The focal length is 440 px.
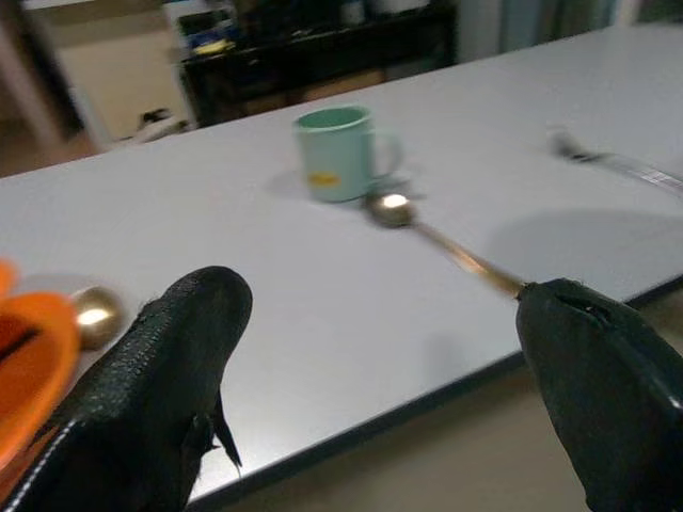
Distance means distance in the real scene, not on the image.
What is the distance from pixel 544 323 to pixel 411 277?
24.7cm

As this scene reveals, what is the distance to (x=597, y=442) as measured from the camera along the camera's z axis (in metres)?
0.072

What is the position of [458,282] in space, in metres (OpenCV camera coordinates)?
(0.083, 0.018, 0.323)

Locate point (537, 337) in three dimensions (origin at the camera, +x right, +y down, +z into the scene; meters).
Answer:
(0.040, 0.017, 0.092)

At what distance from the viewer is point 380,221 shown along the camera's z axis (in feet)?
1.342

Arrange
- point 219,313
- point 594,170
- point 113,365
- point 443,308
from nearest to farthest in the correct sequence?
point 113,365 → point 219,313 → point 443,308 → point 594,170

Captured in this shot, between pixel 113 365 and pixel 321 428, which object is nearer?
pixel 113 365

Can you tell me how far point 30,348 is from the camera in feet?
0.991

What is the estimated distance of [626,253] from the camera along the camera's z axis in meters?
0.325

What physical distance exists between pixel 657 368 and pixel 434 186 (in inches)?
16.12

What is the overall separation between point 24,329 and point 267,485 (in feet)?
0.724

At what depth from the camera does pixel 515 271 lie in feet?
1.063

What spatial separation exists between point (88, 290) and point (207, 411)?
31.7 cm

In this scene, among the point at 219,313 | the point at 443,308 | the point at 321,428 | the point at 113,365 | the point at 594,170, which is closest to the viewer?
the point at 113,365

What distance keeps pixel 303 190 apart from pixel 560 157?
11.14 inches

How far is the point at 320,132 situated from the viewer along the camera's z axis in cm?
41.5

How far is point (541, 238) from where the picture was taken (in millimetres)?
355

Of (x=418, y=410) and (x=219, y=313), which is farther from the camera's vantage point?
(x=418, y=410)

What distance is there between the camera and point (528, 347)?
0.097 meters

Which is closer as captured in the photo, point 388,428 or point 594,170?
point 388,428

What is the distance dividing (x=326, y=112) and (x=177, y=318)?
44.0cm

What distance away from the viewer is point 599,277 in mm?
306

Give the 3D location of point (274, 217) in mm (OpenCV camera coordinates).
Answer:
(-72, -43, 454)
